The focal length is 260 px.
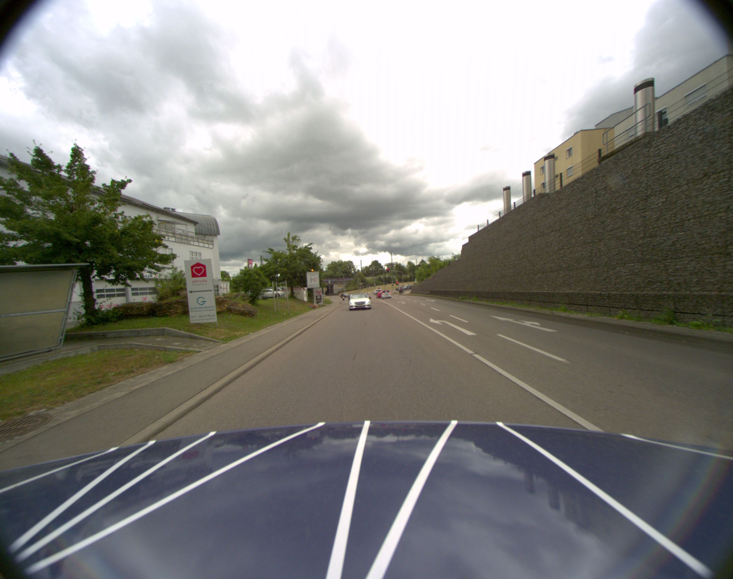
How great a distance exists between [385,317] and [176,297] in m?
10.6

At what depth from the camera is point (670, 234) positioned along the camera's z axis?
7.25 m

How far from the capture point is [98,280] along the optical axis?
9945 mm

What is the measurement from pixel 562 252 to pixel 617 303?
13.3ft

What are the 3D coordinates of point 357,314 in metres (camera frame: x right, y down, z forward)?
(-0.76, 1.58, 18.08)

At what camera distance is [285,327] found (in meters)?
12.5

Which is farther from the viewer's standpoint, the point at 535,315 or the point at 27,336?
the point at 535,315

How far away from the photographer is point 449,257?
44.8m

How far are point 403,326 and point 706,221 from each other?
920 centimetres

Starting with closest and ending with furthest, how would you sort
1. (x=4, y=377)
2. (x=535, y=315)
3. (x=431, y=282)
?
(x=4, y=377) → (x=535, y=315) → (x=431, y=282)

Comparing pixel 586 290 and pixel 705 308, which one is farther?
pixel 586 290

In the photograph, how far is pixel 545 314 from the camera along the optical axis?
465 inches

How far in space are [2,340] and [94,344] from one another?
2.37 metres

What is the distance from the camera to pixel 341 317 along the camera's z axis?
16572 mm

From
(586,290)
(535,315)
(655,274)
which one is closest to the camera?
(655,274)

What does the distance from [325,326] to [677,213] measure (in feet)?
41.4

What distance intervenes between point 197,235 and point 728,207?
52.5 metres

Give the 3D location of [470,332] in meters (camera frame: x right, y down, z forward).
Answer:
(3.72, 1.45, 9.30)

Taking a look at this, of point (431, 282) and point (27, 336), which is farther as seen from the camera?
point (431, 282)

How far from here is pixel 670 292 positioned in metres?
7.22

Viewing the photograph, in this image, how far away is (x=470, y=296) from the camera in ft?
77.4

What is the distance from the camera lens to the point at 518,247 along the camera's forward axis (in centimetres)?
1591

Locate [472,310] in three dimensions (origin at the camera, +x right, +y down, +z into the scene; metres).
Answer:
(7.08, 1.22, 17.37)
